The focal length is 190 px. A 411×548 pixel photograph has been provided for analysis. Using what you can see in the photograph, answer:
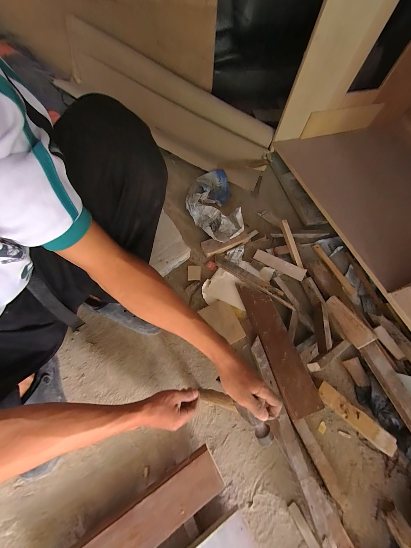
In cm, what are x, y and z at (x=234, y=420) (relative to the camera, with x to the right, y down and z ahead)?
(7.5, 37.6, 48.1)

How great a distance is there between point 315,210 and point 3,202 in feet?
2.857

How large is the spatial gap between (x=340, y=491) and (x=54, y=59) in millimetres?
1664

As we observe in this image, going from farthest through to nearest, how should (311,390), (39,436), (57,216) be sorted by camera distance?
(311,390)
(39,436)
(57,216)

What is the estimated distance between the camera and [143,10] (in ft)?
2.140

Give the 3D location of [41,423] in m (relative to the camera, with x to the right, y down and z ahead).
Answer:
(-0.239, 0.218, 0.273)

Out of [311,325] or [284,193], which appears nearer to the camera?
[311,325]

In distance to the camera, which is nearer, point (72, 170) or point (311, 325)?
point (72, 170)

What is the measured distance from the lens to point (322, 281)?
60.4 centimetres

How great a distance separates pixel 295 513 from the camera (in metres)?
0.413

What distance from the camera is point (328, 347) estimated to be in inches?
19.68

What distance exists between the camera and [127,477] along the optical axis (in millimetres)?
433

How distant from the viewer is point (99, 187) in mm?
238

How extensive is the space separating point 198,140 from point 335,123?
62.4 cm

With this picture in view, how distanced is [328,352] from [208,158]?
86.6cm

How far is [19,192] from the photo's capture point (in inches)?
6.66

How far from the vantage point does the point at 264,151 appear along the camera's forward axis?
2.825ft

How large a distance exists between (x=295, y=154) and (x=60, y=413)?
54.87 inches

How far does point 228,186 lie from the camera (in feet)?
2.596

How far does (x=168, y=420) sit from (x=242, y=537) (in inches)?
10.47

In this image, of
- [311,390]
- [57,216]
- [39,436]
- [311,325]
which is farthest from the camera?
[311,325]

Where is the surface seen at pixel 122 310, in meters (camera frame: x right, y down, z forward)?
(-0.223, 0.099, 0.503)
